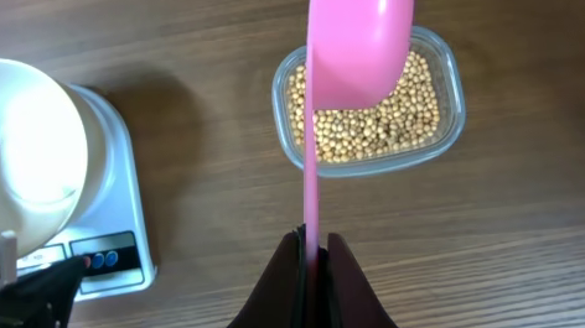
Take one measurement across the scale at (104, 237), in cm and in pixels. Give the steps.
Physical span ~ 17.6 cm
Edge pixels: (76, 300), (127, 132)
Span in pixels = sqrt((127 - 76)**2 + (300 - 132)**2) = 176 px
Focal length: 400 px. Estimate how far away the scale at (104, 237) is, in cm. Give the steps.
Distance from the camera = focal length * physical span / span in pixels = 400 * 17.6 / 176 = 40.0 cm
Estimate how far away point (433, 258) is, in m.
0.40
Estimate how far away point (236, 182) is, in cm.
41.6
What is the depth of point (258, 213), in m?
0.41
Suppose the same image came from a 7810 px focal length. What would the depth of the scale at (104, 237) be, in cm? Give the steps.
Distance from the camera = focal length * physical span / span in pixels = 7810 * 17.6 / 176 = 781.0 cm
